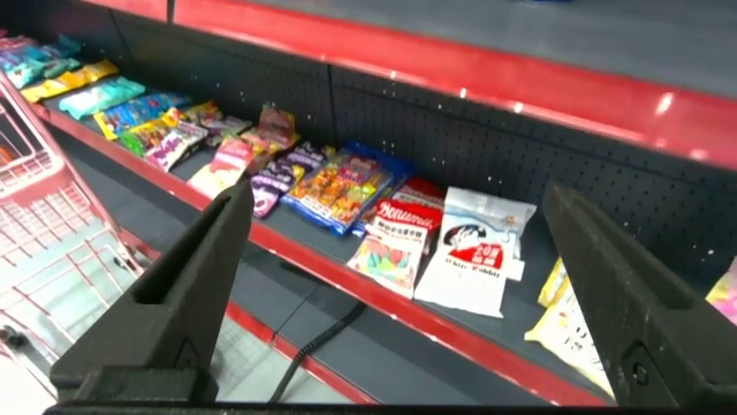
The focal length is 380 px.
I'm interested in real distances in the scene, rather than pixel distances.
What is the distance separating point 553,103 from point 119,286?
1392 millimetres

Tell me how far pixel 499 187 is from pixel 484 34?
1.533 ft

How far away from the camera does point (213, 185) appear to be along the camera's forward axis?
0.81m

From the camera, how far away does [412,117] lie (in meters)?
0.76

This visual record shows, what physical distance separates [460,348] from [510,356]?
0.243 feet

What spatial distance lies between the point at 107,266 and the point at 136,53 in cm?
71.4

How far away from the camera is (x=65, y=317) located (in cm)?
118.3

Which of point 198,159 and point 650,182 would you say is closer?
point 650,182

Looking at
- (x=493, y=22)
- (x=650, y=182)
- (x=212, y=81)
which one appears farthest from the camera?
(x=212, y=81)

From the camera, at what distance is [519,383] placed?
55.9cm

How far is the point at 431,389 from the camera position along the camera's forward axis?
0.91 m

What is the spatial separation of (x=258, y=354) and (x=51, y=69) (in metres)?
1.17

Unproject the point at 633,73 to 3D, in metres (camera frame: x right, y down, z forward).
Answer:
(0.185, -0.096, 0.267)

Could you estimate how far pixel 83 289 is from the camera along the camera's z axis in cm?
125.1

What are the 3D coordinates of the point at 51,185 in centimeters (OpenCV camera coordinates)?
(-45.2, -3.4, 53.2)

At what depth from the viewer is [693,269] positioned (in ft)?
2.12

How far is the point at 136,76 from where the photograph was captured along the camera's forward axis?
1.27 m

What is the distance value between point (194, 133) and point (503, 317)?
80.5 centimetres

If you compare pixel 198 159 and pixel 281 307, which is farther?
pixel 281 307

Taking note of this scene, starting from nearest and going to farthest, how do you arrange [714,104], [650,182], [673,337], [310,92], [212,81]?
[673,337] → [714,104] → [650,182] → [310,92] → [212,81]

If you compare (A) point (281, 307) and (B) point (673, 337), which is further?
(A) point (281, 307)

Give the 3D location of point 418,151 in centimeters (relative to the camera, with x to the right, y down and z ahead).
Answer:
(10.2, -12.2, 81.0)

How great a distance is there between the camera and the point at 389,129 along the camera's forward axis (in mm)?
812
